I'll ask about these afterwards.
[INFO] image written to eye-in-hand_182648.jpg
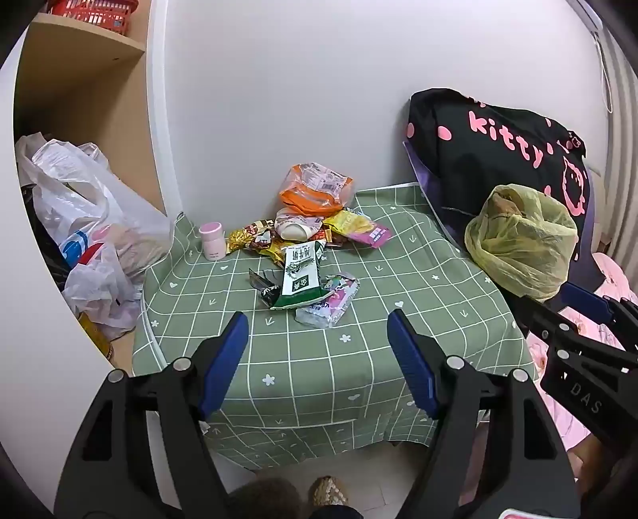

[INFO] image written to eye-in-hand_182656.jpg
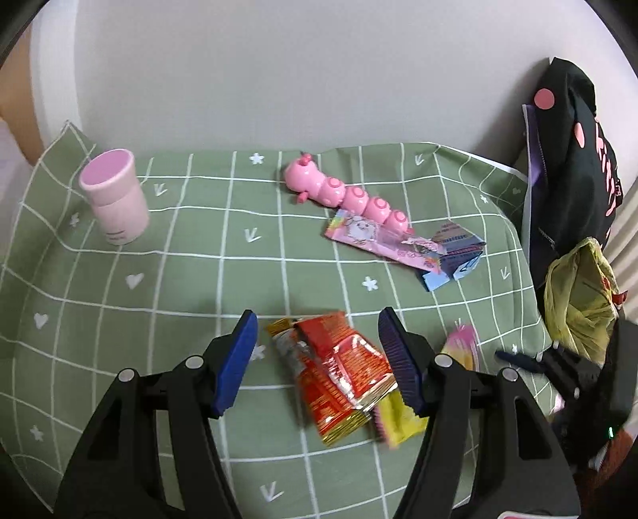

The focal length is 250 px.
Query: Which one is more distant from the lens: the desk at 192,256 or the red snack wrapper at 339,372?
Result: the desk
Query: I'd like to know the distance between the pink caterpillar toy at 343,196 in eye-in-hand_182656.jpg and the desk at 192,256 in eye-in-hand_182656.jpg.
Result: 15.0cm
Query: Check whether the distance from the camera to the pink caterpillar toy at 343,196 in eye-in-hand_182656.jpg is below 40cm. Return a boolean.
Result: true
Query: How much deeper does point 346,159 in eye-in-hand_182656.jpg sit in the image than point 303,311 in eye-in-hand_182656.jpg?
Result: 7.8cm
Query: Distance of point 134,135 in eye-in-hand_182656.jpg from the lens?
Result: 18.8cm
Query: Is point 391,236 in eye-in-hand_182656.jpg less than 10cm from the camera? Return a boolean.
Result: false
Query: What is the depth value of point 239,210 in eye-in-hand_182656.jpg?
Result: 21.4cm
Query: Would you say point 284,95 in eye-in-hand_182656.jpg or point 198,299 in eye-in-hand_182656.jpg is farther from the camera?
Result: point 284,95 in eye-in-hand_182656.jpg
